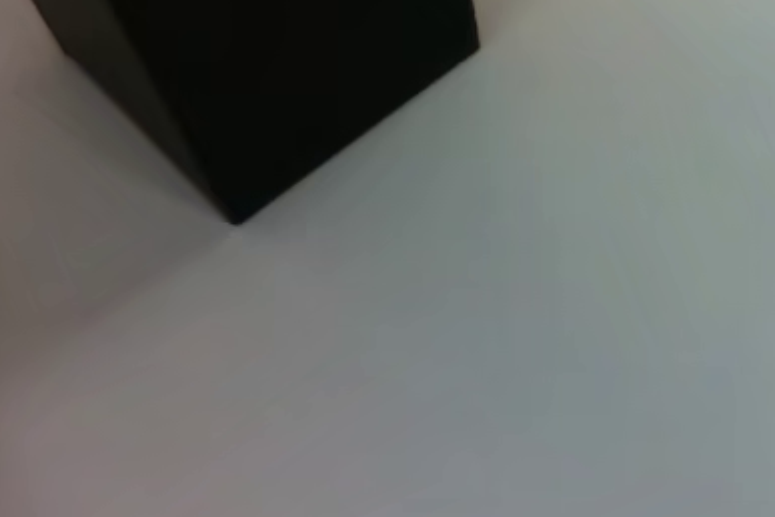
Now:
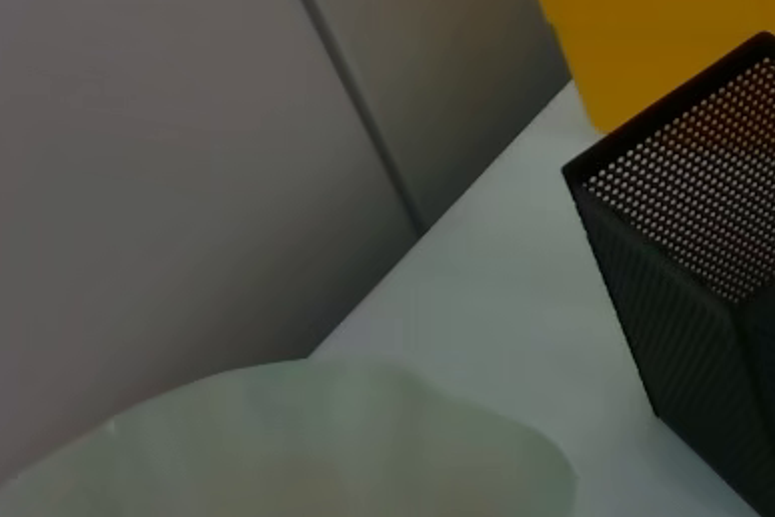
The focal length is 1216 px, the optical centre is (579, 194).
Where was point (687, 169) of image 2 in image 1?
out of view
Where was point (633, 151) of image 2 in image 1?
out of view
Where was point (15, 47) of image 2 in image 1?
out of view
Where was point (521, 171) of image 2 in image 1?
out of view
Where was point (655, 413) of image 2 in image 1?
[64, 52]
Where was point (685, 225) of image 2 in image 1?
out of view
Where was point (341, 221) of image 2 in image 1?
out of view
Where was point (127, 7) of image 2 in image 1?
out of view
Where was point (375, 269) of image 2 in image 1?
out of view
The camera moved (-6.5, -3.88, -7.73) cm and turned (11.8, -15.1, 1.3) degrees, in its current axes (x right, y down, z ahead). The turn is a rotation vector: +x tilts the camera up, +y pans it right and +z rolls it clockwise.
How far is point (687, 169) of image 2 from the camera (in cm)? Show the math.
In image 1: out of view, so can't triangulate
Depth by eye ≈ 33.9 cm
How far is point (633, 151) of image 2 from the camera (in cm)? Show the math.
In image 1: out of view, so can't triangulate
Depth by eye ≈ 32.5 cm
